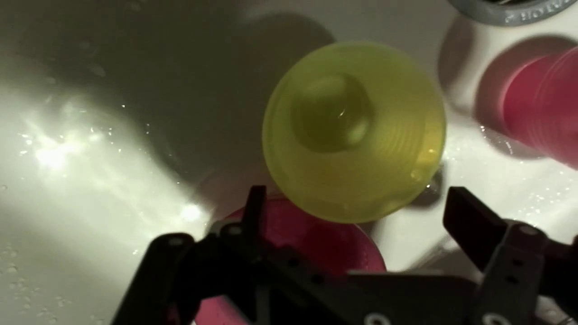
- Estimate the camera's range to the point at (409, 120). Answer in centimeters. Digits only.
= 15.6
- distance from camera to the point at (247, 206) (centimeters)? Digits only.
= 13.6
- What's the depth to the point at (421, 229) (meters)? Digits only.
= 0.236
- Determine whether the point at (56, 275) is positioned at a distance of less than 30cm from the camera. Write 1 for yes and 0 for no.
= 1
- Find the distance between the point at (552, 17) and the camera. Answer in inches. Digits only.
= 8.0
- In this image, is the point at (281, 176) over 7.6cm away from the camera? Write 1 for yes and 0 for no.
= 1
